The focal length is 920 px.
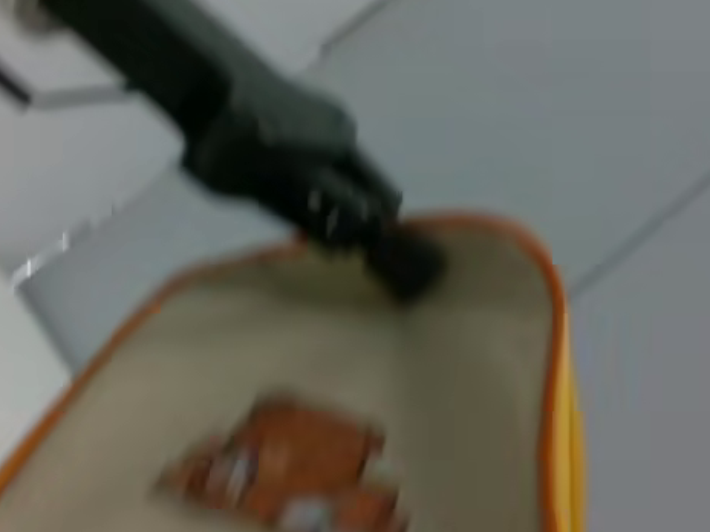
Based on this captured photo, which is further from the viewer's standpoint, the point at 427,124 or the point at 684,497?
the point at 427,124

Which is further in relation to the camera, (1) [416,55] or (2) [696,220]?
(1) [416,55]

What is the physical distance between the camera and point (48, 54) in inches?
30.52

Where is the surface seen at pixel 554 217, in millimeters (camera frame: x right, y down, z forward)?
(157, -38, 728)

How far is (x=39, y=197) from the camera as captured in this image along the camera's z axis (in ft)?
2.77

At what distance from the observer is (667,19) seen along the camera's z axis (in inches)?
31.75

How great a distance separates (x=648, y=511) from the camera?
1.895 feet

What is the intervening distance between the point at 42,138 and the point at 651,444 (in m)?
0.56

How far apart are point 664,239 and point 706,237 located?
0.092ft

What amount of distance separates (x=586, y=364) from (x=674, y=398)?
0.06 meters

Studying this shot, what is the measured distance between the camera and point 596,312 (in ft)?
2.19

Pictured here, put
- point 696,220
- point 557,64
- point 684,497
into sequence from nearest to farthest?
point 684,497, point 696,220, point 557,64

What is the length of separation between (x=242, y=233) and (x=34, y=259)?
0.20 m

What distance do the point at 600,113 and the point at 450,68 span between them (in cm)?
15.8

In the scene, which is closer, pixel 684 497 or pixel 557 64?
pixel 684 497

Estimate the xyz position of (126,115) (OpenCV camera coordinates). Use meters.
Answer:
(-0.206, -0.136, 0.845)

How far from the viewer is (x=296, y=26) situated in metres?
0.89

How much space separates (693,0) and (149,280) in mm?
537

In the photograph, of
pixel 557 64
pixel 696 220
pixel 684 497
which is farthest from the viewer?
pixel 557 64

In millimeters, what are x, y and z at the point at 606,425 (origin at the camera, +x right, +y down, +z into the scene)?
(168, 107, 617)

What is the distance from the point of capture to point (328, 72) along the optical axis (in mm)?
915

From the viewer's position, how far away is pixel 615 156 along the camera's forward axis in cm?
74.3

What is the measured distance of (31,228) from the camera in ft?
2.81
